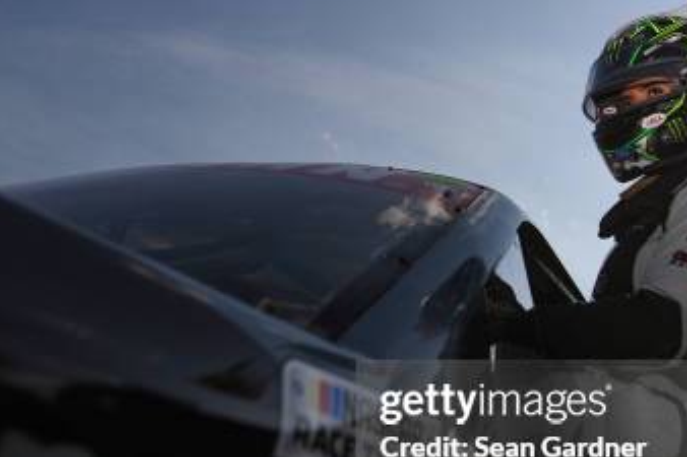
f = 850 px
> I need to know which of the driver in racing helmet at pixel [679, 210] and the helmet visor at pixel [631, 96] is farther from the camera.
helmet visor
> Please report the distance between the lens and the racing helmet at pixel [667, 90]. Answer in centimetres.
167
